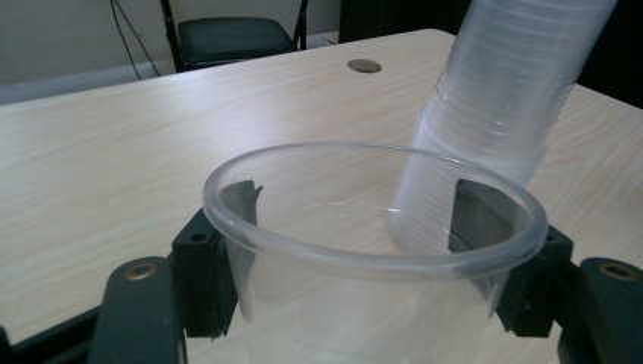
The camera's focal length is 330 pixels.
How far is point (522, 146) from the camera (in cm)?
16.1
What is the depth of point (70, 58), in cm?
114.4
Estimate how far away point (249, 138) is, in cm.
31.7
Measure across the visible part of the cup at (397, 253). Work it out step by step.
Real size ≈ 6.2 cm
Edge pixels: (229, 253), (534, 253)
Size in pixels = 534 − 229 = 305 px
